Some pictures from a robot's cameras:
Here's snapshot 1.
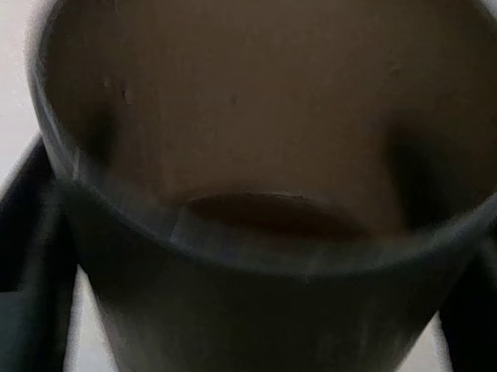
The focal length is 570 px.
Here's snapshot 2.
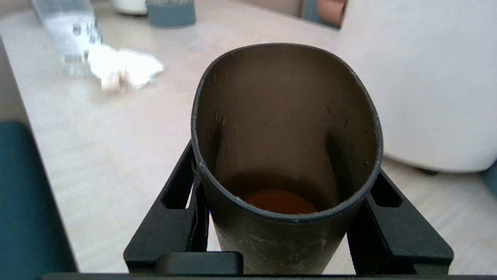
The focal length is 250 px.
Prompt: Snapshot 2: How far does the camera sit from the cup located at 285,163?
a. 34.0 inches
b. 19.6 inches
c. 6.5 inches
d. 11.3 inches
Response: c.

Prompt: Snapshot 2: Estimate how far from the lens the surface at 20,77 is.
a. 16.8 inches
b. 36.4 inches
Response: a.

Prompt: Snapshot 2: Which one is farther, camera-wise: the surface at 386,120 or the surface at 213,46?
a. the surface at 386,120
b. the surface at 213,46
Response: b.

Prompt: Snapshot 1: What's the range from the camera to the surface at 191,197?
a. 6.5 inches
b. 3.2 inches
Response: a.

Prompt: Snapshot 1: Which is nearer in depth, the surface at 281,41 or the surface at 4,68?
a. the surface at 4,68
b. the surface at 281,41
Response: b.

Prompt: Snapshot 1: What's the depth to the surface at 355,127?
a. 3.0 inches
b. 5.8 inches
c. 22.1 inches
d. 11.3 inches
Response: b.

